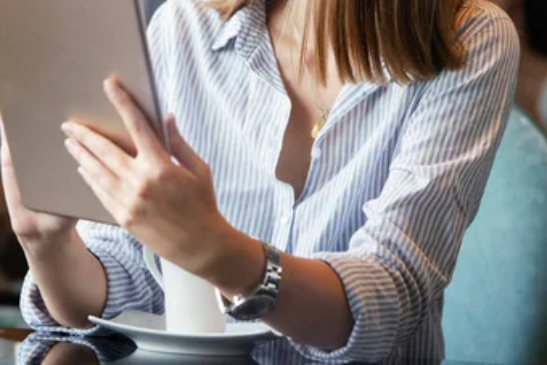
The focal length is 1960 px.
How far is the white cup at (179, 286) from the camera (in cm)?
158.4
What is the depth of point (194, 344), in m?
1.55
